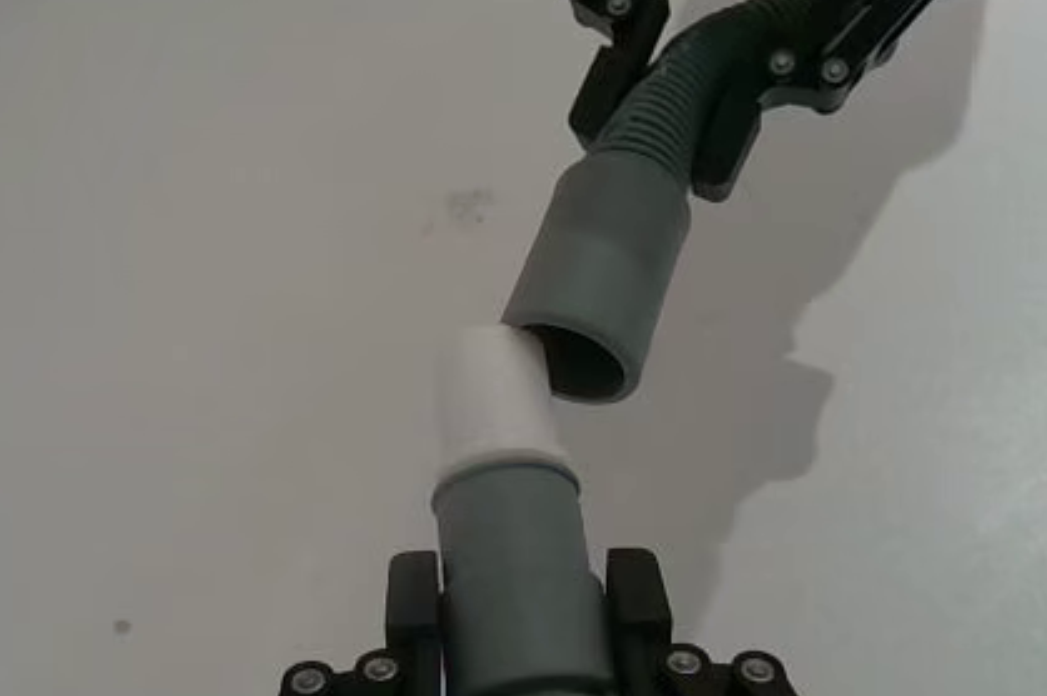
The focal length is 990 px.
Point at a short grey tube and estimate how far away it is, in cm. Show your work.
Location: (589, 289)
Edges: (529, 253), (663, 296)
Span in the image = sqrt((663 - 529)^2 + (296 - 253)^2) = 141 px
True span ≈ 2.4 cm
Depth = focal length * true span / span in the image = 990 * 2.4 / 141 = 16.9 cm
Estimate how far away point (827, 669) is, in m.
0.204
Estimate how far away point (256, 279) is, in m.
0.305
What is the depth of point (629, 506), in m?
0.234
